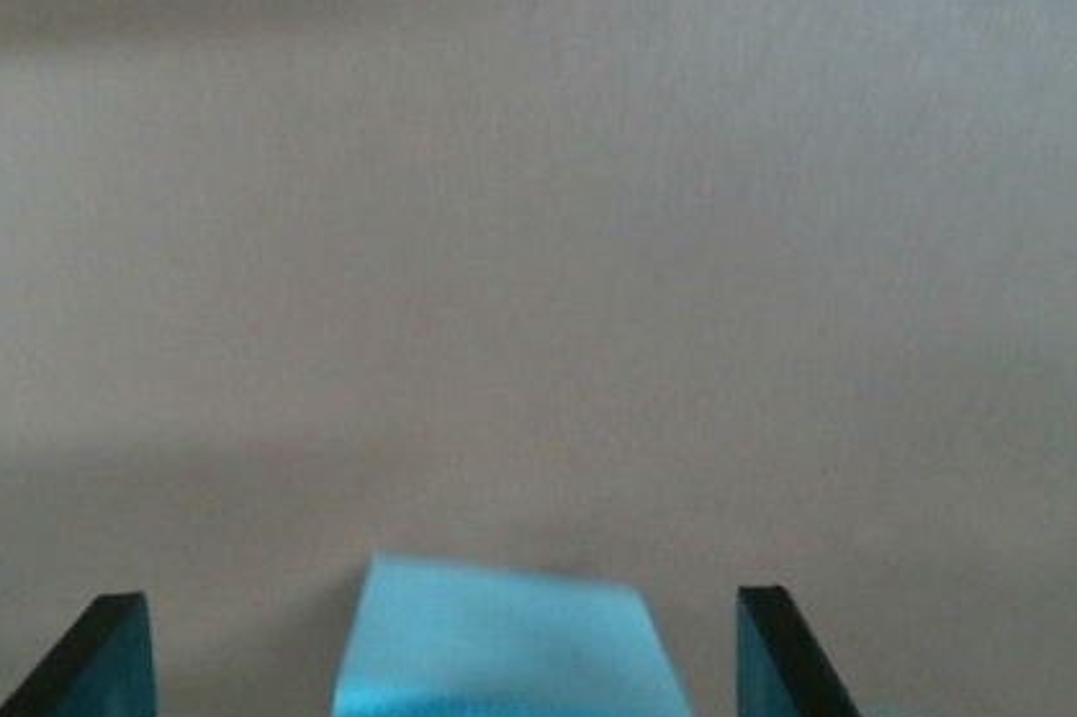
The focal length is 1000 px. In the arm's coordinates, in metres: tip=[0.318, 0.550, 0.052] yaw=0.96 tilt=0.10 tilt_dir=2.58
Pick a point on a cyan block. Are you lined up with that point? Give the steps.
Cyan block: pixel (510, 713)
Where the gripper would land: (465, 507)
Gap right in the image ~ 0.010 m
Gap up in the image ~ -0.015 m
Image right, in the arm's axes = (cos(yaw), sin(yaw)) = (cos(0.96), sin(0.96)) = (0.574, 0.819)
Image up, in the arm's axes = (-sin(yaw), cos(yaw)) = (-0.819, 0.574)
Move = gap right * image right + gap up * image up = 0.010 * (0.574, 0.819) + (-0.015) * (-0.819, 0.574) = (0.018, 0.000) m
Target = tip + move = (0.318, 0.550) + (0.018, 0.000) = (0.336, 0.550) m
Distance to move = sqrt(0.018**2 + 0.000**2) = 0.018 m
Lined up (within 0.02 m)? 0.018 < 0.02, so yes
